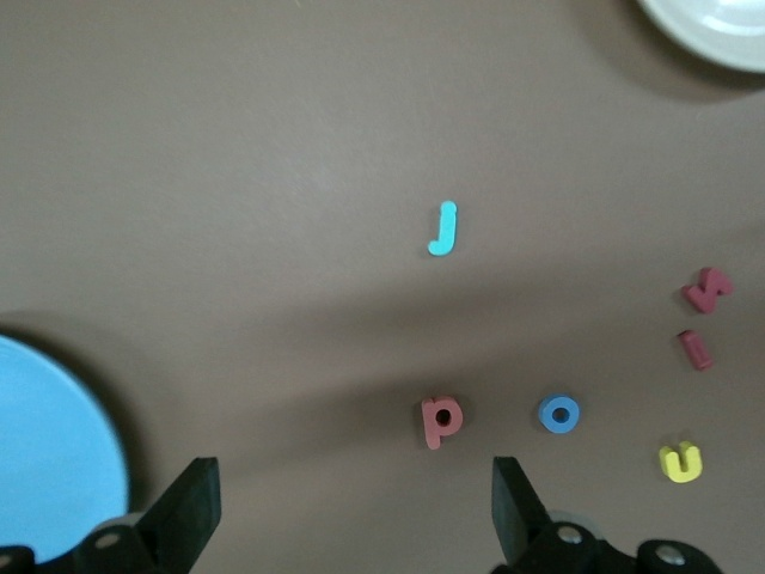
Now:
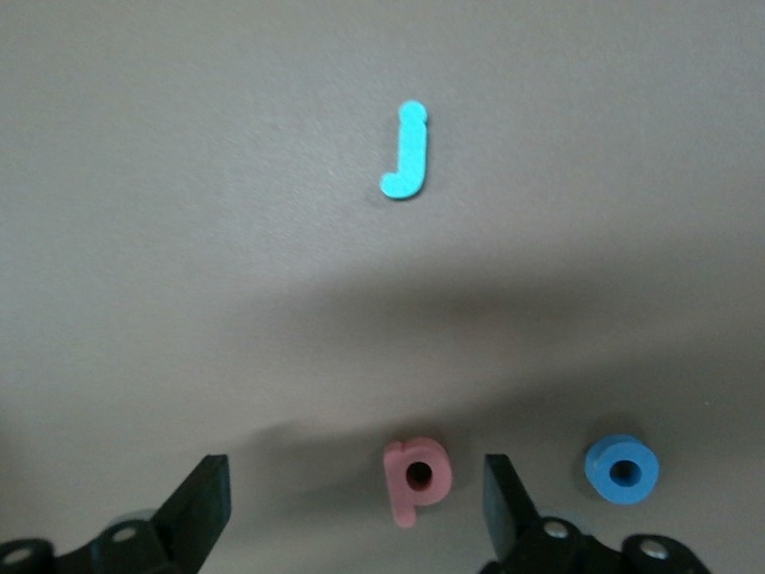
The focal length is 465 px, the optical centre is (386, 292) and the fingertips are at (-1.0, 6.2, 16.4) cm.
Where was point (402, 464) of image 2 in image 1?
[433, 410]
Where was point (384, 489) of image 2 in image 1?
[419, 424]
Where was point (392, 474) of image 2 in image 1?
[427, 416]
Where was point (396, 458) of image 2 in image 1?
[429, 407]
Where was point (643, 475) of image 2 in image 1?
[571, 416]
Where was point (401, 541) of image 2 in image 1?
[429, 458]
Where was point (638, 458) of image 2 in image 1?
[568, 406]
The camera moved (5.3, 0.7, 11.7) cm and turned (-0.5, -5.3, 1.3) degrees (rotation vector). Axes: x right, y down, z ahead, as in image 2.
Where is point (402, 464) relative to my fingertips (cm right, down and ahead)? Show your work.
Match in image 1: (433, 410)
Lens distortion: small
Corrected for the turn = (433, 410) rotated by (0.5, 5.3, -1.3) degrees = (480, 406)
Shift in x = 480 - 402 = 78 px
Pixels from centre = 480 - 386 = 94 px
Depth = (focal length * move right - pixels from centre * move ahead) / shift = (465 * 5.3 - 94 * 11.7) / 78 = (2464.5 - 1099.8) / 78 = 1364.7 / 78 = 17.5 cm
Right of the camera = (x - centre x) * depth / focal length = (402 - 386) * 17.5 / 465 = 0.6 cm
Down from the camera = (y - centre y) * depth / focal length = (464 - 292) * 17.5 / 465 = 6.5 cm
Offset = (right, down, depth) - fingertips = (0.6, 6.5, 17.5) - (-1.0, 6.2, 16.4) = (1.6, 0.3, 1.1) cm
If I closed now, would that point be between the fingertips? maybe
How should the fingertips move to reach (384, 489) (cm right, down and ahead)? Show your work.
Match in image 1: (419, 424)
Lens distortion: small
Corrected for the turn = (419, 424) rotated by (0.5, 5.3, -1.3) degrees = (465, 420)
Shift in x = 465 - 384 = 81 px
Pixels from centre = 465 - 386 = 79 px
Depth = (focal length * move right - pixels from centre * move ahead) / shift = (465 * 5.3 - 79 * 11.7) / 81 = (2464.5 - 924.3) / 81 = 1540.2 / 81 = 19.0 cm
Right of the camera = (x - centre x) * depth / focal length = (384 - 386) * 19.0 / 465 = -0.1 cm
Down from the camera = (y - centre y) * depth / focal length = (489 - 292) * 19.0 / 465 = 8.0 cm
Offset = (right, down, depth) - fingertips = (-0.1, 8.0, 19.0) - (-1.0, 6.2, 16.4) = (0.9, 1.8, 2.6) cm
If I closed now, would that point be between the fingertips? no
